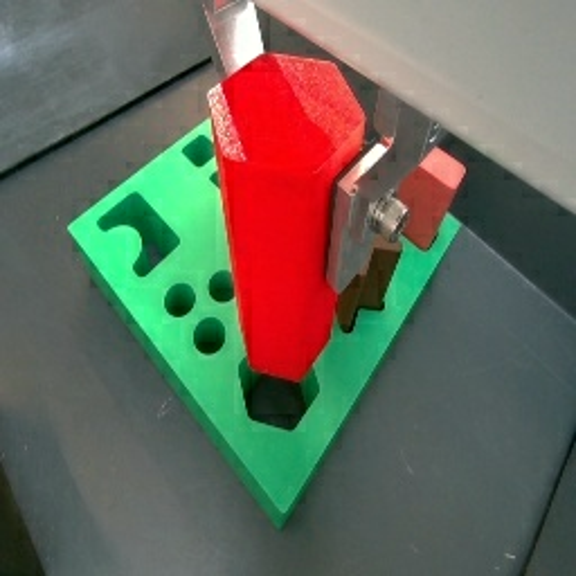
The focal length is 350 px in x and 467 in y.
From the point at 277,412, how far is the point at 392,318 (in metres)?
0.099

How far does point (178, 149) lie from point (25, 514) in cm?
23.7

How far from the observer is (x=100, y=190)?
358mm

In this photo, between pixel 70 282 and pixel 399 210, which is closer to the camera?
pixel 399 210

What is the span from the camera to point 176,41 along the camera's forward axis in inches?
17.37

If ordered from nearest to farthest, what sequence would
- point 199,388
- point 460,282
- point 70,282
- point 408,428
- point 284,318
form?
point 284,318 < point 199,388 < point 408,428 < point 70,282 < point 460,282

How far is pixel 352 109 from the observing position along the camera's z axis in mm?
119

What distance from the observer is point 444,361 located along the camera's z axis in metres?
0.296

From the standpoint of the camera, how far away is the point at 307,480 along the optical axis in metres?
0.215

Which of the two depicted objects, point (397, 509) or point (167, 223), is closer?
point (397, 509)

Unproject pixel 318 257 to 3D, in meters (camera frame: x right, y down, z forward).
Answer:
(0.014, -0.009, 0.133)

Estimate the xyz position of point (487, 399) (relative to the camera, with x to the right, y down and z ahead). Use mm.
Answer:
(168, 68, 284)

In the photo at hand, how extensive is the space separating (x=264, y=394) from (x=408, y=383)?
118 mm

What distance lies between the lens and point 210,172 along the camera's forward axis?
307mm

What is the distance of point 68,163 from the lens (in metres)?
0.373

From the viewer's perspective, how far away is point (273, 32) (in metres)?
0.464

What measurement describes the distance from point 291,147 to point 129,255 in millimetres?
194

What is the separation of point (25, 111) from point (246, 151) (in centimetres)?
37.4

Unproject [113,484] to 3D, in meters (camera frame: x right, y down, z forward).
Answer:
(-0.116, 0.103, 0.241)

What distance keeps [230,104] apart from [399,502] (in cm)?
22.9

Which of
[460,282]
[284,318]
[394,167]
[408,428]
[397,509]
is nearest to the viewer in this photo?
[394,167]

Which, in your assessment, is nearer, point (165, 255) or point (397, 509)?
point (397, 509)

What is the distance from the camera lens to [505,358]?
0.987ft
